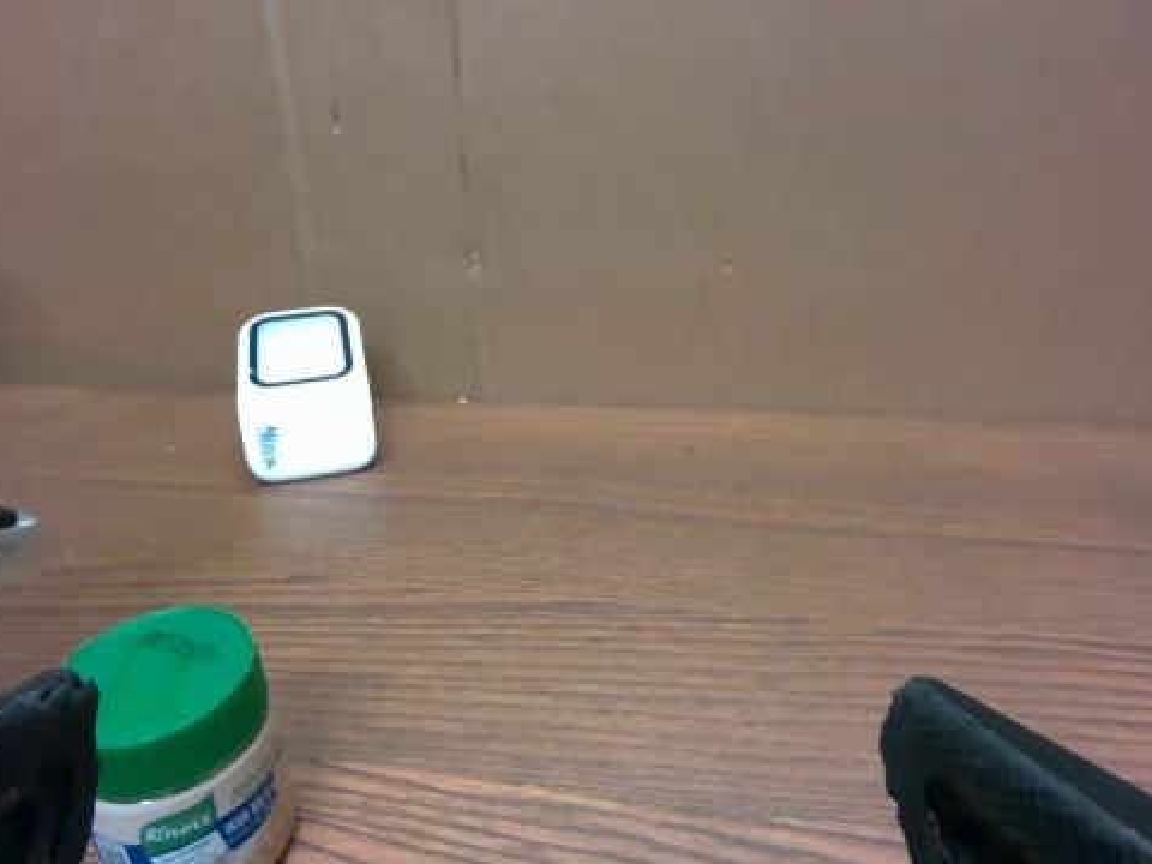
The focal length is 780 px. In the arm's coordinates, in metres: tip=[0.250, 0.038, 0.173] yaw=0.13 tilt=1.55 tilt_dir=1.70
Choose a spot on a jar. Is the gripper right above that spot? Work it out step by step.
Jar: at (181, 730)
Where the gripper would land: below the picture
Gap right in the picture ≈ -0.106 m
Gap up in the picture ≈ 0.099 m
Picture right, in the arm's axes = (cos(yaw), sin(yaw)) = (cos(0.13), sin(0.13)) = (0.992, 0.130)
Picture up, in the arm's axes = (-sin(yaw), cos(yaw)) = (-0.130, 0.992)
Move = gap right * picture right + gap up * picture up = -0.106 * (0.992, 0.130) + 0.099 * (-0.130, 0.992) = (-0.118, 0.084) m
Target = tip + move = (0.250, 0.038) + (-0.118, 0.084) = (0.132, 0.122) m
Distance to move = sqrt((-0.118)^2 + 0.084^2) = 0.145 m
Lined up (within 0.02 m)? 0.145 >= 0.02, so no
